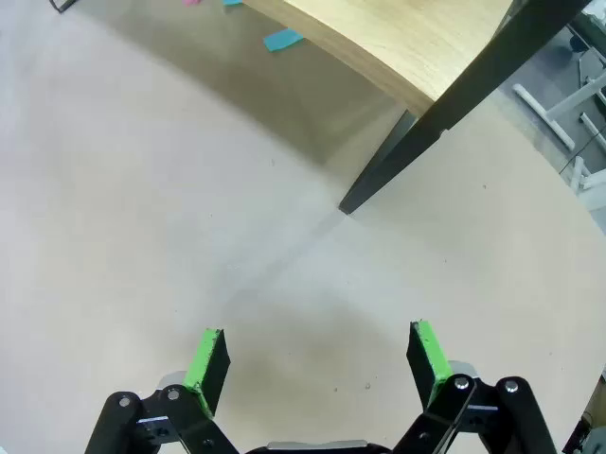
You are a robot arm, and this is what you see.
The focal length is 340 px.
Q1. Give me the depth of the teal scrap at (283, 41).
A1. 28.8 centimeters

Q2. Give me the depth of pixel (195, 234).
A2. 25.2 centimeters

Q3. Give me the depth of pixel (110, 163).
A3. 25.1 centimeters

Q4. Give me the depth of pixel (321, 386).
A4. 24.7 centimeters

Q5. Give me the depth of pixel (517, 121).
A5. 136.7 centimeters

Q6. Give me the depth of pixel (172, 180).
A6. 25.6 centimeters

